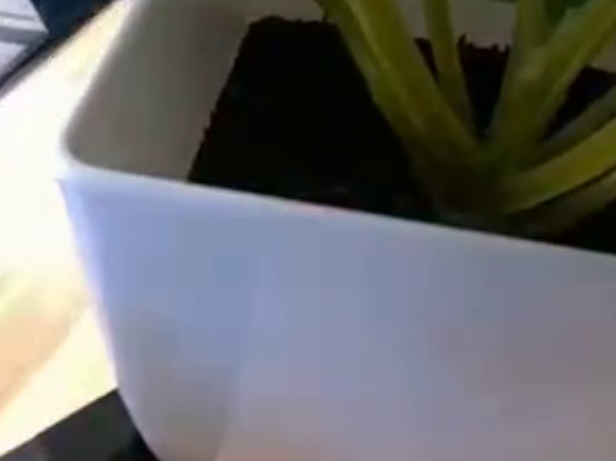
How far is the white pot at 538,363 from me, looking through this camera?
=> 0.055 meters
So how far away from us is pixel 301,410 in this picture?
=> 0.066 meters
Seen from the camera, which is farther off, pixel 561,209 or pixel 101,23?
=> Pixel 101,23
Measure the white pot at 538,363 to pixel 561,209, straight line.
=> 0.024 meters
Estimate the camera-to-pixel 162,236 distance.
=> 0.052 meters
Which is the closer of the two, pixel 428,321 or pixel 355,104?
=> Pixel 428,321
